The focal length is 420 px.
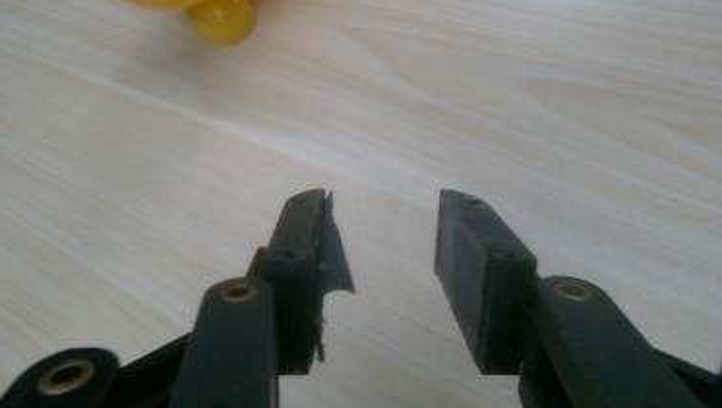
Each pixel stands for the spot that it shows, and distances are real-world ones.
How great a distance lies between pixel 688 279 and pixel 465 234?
0.091 m

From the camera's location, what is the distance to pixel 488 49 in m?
0.175

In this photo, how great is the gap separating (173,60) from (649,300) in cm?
21.6

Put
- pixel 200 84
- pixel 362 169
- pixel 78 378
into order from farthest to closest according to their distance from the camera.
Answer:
1. pixel 200 84
2. pixel 362 169
3. pixel 78 378

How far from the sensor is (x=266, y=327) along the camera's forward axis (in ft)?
0.202

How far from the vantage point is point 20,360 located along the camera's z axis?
16.1 cm

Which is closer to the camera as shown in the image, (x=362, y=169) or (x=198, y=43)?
(x=362, y=169)

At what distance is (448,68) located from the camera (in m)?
0.175

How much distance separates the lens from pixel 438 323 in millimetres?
139

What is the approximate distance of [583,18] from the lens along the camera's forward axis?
171mm

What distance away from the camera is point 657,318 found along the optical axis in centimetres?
12.9

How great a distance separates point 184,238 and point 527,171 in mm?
133

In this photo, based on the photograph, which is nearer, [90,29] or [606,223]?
[606,223]

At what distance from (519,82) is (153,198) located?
0.157 metres

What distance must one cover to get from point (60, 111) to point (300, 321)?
199 millimetres

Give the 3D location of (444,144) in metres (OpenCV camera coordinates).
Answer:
(0.031, -0.023, 0.160)

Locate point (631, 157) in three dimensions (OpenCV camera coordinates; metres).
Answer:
(0.092, -0.016, 0.146)

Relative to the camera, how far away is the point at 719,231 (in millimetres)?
135

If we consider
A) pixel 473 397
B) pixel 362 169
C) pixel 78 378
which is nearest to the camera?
pixel 78 378

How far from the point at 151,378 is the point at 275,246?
0.096 ft

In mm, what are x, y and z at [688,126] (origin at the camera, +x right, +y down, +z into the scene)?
(111, -26, 147)

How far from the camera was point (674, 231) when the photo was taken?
13.7 cm

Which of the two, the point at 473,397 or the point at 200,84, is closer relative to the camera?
the point at 473,397
